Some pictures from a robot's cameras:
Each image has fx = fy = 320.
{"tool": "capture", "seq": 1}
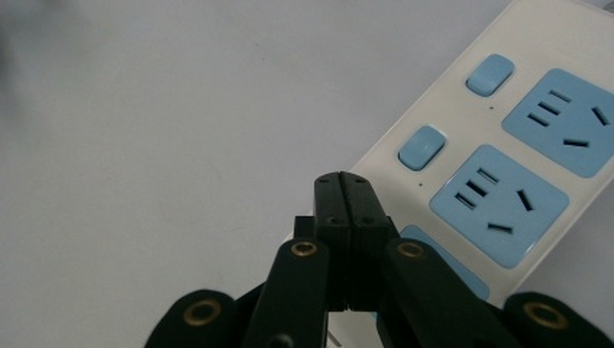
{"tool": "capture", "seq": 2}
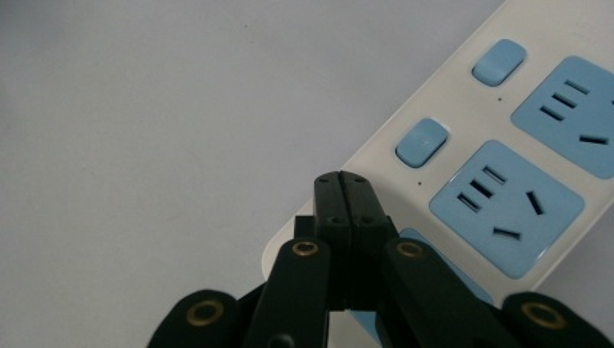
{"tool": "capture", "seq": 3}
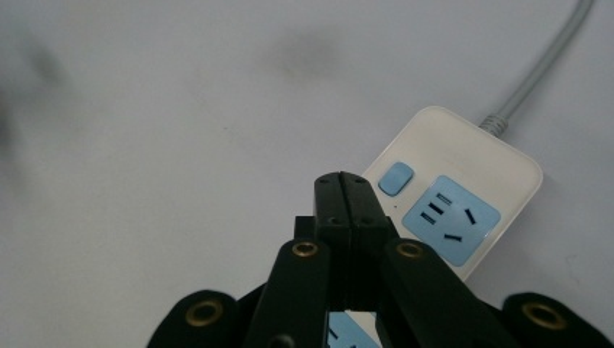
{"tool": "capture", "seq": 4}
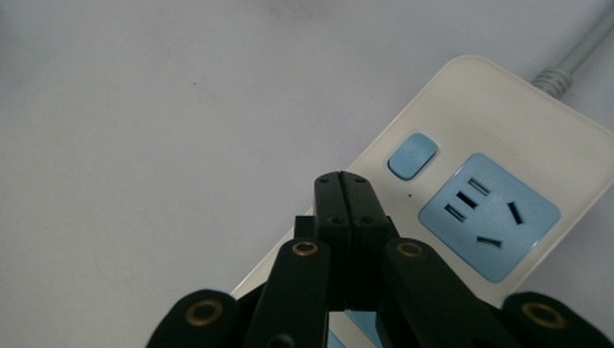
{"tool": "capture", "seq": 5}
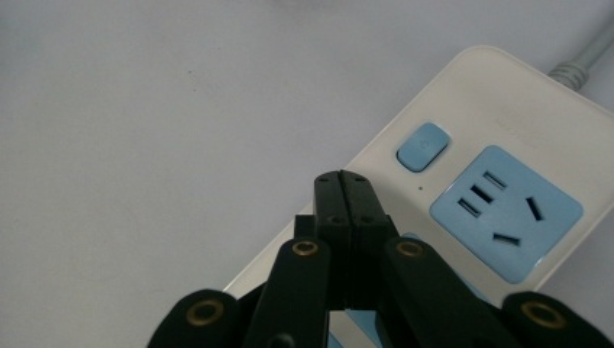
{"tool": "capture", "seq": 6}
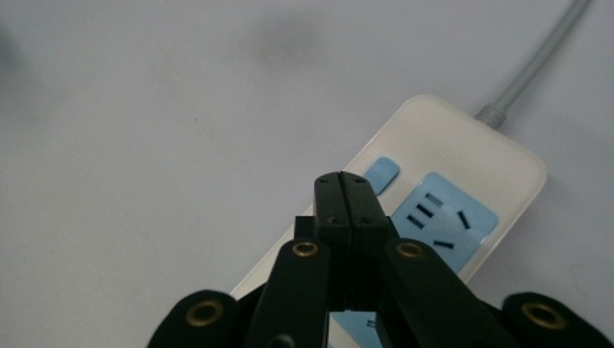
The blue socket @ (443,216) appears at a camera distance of 5 in.
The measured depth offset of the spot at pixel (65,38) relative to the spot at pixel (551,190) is 5 in.
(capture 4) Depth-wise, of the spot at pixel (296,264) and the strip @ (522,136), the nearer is the spot at pixel (296,264).
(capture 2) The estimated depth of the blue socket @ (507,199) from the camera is 4 in.
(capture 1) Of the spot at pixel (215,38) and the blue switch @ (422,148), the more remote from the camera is the spot at pixel (215,38).
